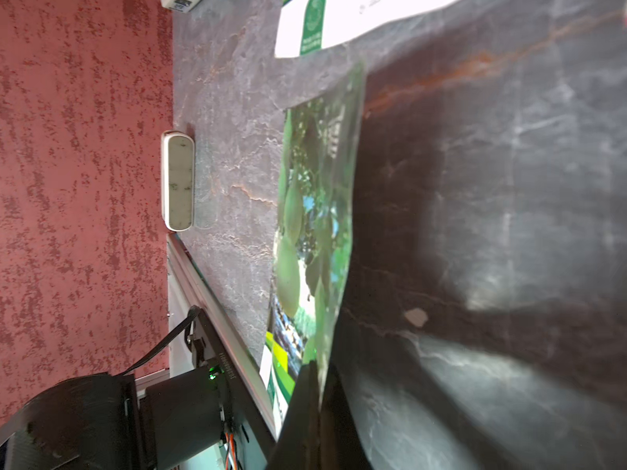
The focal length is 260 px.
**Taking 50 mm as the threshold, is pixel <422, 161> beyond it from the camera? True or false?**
True.

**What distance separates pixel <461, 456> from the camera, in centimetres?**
8.7 cm.

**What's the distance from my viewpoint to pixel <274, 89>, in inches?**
6.2 in.

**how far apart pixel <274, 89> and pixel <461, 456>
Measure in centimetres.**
18.0 cm.

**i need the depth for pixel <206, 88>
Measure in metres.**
0.254 m.

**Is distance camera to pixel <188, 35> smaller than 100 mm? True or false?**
False.

